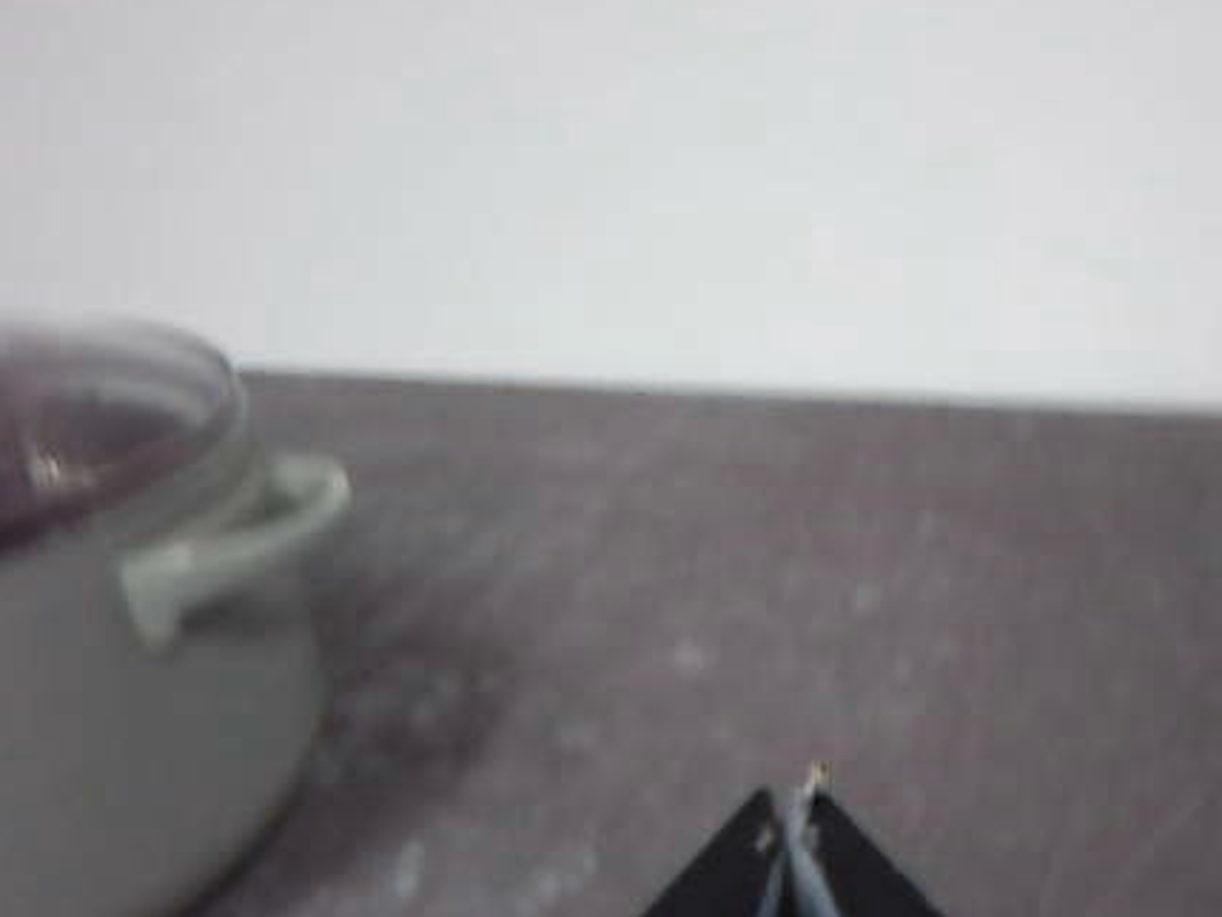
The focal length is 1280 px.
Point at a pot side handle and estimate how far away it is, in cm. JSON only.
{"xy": [180, 576], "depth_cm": 31.3}
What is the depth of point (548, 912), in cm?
37.2
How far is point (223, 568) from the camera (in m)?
0.32
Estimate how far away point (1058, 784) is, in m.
0.42
